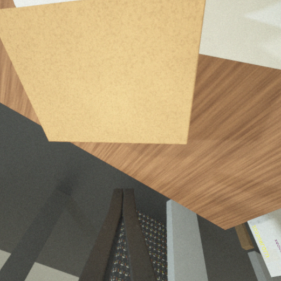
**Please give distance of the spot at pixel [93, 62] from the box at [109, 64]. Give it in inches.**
0.4 in

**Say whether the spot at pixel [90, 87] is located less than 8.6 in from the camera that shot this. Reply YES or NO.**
YES

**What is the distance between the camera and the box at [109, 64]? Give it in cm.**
9.9 cm

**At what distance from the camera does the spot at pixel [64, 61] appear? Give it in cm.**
10.1 cm

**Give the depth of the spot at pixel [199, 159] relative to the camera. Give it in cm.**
20.5 cm

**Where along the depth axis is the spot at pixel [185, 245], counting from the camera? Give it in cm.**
122.1 cm

